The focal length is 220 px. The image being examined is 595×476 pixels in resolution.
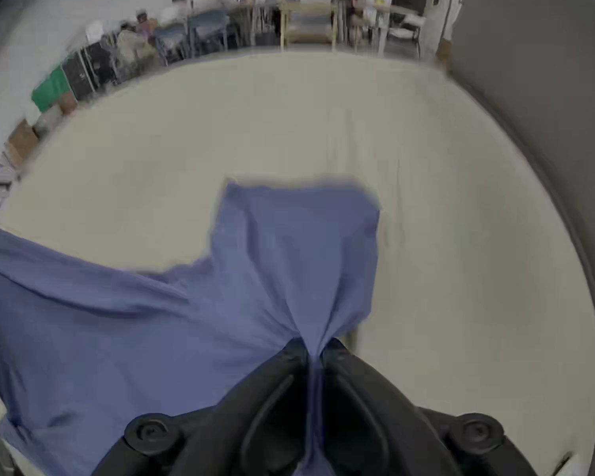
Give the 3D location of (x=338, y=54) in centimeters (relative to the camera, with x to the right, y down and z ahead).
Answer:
(13.7, -67.7, 64.3)

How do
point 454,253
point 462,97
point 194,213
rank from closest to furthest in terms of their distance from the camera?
1. point 454,253
2. point 194,213
3. point 462,97

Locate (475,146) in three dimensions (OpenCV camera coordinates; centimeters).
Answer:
(33.3, -18.0, 31.7)

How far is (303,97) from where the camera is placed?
15.76 inches

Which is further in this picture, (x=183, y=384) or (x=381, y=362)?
(x=381, y=362)

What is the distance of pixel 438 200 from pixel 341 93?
0.32 metres

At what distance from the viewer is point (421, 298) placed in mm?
187

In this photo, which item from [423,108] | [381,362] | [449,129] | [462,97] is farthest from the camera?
[462,97]

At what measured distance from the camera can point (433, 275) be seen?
0.647 ft

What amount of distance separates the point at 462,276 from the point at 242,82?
2.013 ft

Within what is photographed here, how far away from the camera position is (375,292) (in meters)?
0.19

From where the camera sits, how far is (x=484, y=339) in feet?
0.51

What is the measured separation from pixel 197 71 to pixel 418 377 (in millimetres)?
991

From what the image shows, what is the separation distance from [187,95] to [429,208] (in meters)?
0.62

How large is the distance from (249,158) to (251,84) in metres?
0.32

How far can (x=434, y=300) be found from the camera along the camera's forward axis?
184 millimetres

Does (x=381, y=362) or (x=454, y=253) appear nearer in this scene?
(x=381, y=362)

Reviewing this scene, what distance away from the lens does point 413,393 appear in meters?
0.14

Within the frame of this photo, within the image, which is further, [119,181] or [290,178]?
[119,181]

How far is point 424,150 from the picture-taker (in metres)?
0.30

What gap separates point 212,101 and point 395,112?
1.276 ft

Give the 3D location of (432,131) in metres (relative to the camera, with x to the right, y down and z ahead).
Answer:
(0.243, -0.198, 0.333)

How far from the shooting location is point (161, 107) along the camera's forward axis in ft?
1.51
